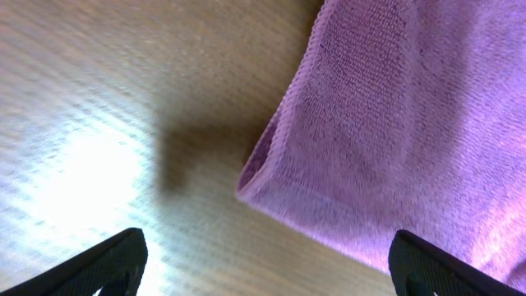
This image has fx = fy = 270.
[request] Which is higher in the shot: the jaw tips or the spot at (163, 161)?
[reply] the spot at (163, 161)
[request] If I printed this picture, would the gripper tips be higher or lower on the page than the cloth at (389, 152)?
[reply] lower
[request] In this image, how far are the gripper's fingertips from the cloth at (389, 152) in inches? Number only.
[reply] 3.0
